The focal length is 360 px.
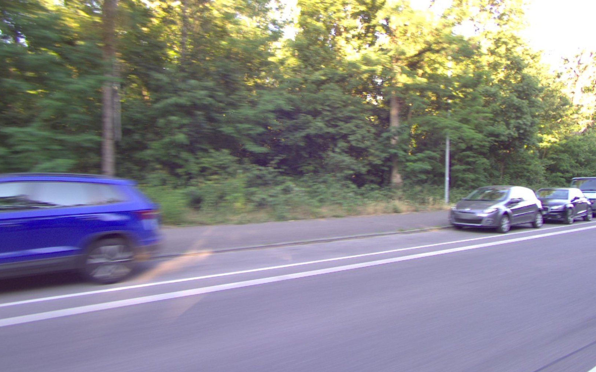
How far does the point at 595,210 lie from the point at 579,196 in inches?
187

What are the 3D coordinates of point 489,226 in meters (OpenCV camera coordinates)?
(6.32, 1.28, 12.30)

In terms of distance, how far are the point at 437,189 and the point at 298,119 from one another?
28.0 ft

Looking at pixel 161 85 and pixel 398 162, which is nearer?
pixel 161 85

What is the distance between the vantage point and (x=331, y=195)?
1550 cm

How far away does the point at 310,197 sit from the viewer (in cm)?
1528

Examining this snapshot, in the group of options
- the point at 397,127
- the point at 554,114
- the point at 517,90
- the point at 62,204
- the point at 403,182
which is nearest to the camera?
the point at 62,204

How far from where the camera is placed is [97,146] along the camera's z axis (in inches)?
528

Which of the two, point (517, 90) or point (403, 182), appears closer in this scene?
point (403, 182)

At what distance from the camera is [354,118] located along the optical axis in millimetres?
18306

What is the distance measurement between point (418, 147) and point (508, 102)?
678 cm

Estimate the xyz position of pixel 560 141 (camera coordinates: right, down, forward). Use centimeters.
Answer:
(2176, -354, 3089)

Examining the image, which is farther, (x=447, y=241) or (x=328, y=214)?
(x=328, y=214)

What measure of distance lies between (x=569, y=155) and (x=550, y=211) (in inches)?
930

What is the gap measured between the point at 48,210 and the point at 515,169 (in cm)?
3308

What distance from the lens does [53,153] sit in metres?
11.0

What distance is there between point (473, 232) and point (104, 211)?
9.84 meters

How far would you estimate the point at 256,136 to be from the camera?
62.0ft

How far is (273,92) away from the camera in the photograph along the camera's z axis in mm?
15108

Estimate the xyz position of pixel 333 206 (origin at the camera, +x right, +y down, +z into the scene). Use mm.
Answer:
(1473, 806, 15137)

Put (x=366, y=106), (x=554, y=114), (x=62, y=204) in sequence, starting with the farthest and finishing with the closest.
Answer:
(x=554, y=114) → (x=366, y=106) → (x=62, y=204)

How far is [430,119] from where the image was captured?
17.9 m

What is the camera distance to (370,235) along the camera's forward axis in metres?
10.1
